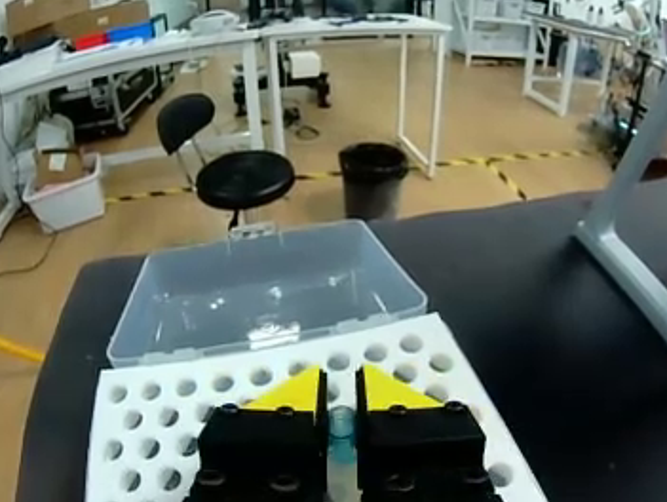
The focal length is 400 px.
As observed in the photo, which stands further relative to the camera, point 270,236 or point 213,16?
point 213,16

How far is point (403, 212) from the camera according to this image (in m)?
1.715

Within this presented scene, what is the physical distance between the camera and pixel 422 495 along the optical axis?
0.223 ft

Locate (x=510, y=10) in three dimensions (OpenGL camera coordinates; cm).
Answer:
(200.0, 267.3, -364.2)

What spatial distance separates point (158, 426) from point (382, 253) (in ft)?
0.448

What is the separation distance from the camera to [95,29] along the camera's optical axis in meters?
2.040

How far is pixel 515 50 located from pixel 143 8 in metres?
3.914

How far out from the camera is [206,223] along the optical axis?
1.669 metres

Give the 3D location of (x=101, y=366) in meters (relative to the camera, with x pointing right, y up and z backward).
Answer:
(-0.134, -0.069, -0.201)

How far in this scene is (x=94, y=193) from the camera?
63.38 inches

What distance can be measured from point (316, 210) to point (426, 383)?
5.377ft

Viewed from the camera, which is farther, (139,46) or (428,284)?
(139,46)

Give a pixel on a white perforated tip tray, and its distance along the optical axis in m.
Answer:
[149, 464], 0.099 m

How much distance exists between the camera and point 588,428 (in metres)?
0.162

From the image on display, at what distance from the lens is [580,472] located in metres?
0.145

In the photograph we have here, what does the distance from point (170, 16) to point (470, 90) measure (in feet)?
13.361

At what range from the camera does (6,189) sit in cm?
177.4

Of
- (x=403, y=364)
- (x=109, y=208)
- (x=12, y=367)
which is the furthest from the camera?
(x=109, y=208)
